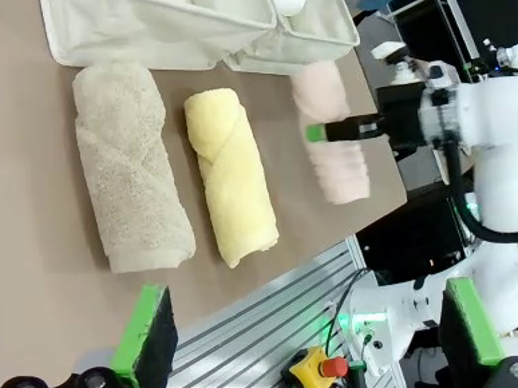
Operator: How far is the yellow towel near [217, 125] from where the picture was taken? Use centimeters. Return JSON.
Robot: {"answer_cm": 58.6}
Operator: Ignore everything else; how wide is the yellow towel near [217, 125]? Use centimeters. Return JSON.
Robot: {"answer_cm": 7.1}
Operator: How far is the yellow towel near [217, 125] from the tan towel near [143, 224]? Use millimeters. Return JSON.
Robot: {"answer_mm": 196}
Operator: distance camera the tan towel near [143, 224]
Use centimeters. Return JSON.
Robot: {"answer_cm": 42.2}
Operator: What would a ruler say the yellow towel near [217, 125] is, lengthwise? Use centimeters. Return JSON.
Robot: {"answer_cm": 20.4}
